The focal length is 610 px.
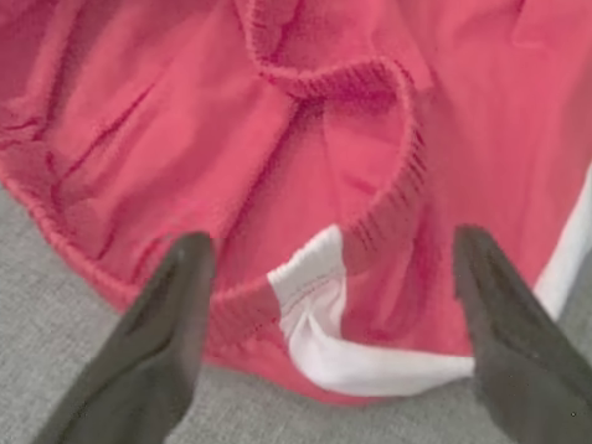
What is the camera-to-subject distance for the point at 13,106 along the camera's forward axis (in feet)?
0.651

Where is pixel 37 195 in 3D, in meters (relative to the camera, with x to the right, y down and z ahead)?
(-0.073, -0.008, 0.177)

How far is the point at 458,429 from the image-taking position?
6.38 inches

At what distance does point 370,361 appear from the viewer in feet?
0.490

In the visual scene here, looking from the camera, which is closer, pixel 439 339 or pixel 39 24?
pixel 439 339

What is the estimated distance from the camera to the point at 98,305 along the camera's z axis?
17.9cm

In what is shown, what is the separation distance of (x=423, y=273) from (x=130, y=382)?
10.9 cm

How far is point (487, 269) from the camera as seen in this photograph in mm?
98

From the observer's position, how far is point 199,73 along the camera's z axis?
19.7cm

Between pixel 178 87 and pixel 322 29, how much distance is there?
51 mm

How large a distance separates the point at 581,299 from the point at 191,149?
0.413 ft

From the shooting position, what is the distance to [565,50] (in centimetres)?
19.2

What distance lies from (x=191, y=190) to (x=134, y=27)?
6.3 centimetres

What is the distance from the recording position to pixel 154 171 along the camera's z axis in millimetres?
187

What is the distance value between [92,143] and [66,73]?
0.029m

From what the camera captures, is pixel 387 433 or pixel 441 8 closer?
pixel 387 433

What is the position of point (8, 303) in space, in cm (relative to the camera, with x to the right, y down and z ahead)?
(-8.3, 2.4, 18.1)

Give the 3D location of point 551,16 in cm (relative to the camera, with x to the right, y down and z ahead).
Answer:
(8.6, -6.9, 19.6)

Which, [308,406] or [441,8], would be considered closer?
[308,406]

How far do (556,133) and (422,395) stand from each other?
0.290 ft

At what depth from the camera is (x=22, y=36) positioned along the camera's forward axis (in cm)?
20.3
